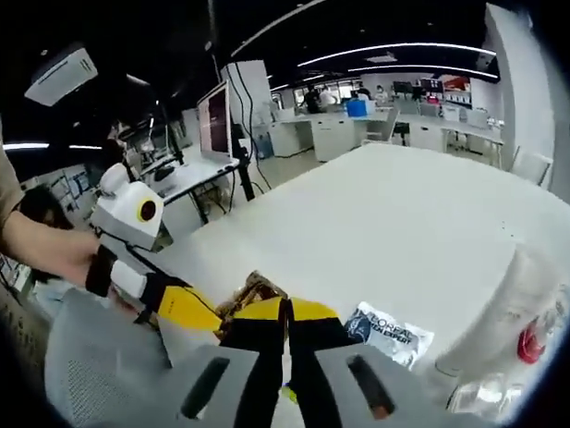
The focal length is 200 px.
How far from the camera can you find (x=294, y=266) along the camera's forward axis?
1.096ft

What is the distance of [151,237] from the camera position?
0.594 ft

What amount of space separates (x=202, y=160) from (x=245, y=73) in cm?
426.5

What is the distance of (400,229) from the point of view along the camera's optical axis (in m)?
0.349

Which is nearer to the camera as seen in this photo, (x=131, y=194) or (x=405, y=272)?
(x=131, y=194)

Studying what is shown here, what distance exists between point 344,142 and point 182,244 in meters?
2.549

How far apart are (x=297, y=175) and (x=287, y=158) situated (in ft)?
3.337

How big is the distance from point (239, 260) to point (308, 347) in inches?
13.05

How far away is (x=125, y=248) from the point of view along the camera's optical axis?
5.51 inches

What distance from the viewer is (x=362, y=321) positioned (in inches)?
8.38

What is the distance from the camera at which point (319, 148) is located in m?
2.871

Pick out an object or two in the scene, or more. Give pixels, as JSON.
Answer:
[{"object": "red-capped bottle", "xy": [537, 342]}, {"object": "white tube", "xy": [505, 304]}]

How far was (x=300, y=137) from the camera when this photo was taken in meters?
3.617

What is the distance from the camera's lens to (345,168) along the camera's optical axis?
0.693 metres

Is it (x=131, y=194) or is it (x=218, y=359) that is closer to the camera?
(x=218, y=359)

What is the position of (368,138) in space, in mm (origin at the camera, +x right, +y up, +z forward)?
(1149, 1048, 2373)

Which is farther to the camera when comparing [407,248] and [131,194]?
[407,248]

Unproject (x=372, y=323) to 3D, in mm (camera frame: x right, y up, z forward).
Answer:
(114, -142, 206)
